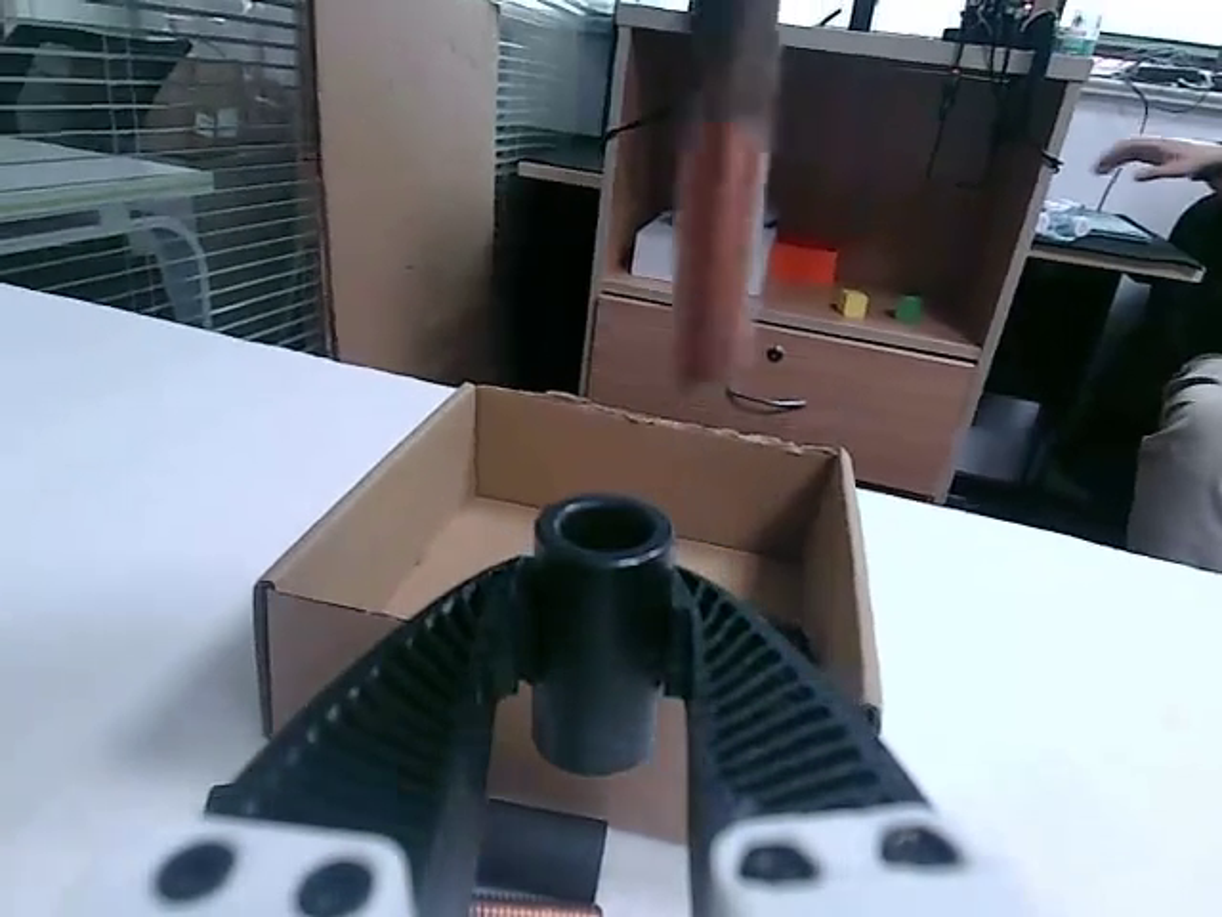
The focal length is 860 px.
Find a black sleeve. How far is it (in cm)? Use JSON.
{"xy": [602, 660], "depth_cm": 12.3}
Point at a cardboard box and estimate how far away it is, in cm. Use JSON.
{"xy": [365, 591], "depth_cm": 25.9}
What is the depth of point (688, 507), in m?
0.33
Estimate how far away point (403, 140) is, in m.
1.03
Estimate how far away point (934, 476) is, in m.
1.02
